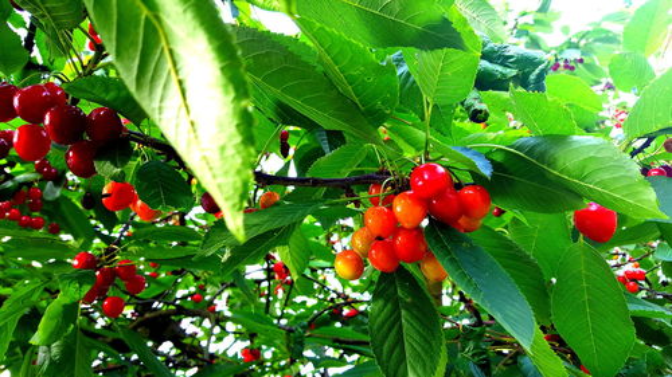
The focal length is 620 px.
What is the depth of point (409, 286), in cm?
34.1
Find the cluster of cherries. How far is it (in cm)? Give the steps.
Position in the image: (407, 220)
Endpoints: (336, 268), (479, 185)
Size in pixels = sqrt((479 - 336)^2 + (268 - 185)^2) = 165 px
Real size ≈ 8.5 cm
Distance = focal length * real size / size in pixels = 620 * 8.5 / 165 = 31.9 cm
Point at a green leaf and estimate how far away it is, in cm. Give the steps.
Position in the image: (583, 171)
Endpoints: (492, 145), (663, 213)
Size in pixels = sqrt((663 - 492)^2 + (213 - 145)^2) = 184 px
Real size ≈ 8.4 cm
Distance = focal length * real size / size in pixels = 620 * 8.4 / 184 = 28.3 cm
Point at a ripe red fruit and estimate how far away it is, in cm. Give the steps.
Position in the image: (596, 222)
Endpoints: (574, 213), (614, 230)
Size in pixels = sqrt((614 - 574)^2 + (230 - 213)^2) = 43 px
Real size ≈ 2.3 cm
Distance = focal length * real size / size in pixels = 620 * 2.3 / 43 = 33.2 cm
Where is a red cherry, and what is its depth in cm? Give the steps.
Position in the image: (34, 102)
Endpoints: (15, 109), (55, 97)
Size in pixels = sqrt((55 - 15)^2 + (109 - 97)^2) = 42 px
Real size ≈ 2.0 cm
Distance = focal length * real size / size in pixels = 620 * 2.0 / 42 = 29.5 cm
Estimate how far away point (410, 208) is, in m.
0.304
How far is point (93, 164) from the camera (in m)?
0.302
